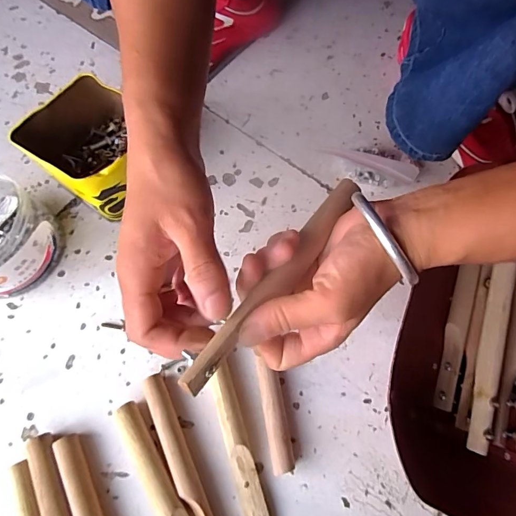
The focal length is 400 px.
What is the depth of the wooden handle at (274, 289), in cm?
25.0
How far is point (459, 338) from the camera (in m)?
0.377
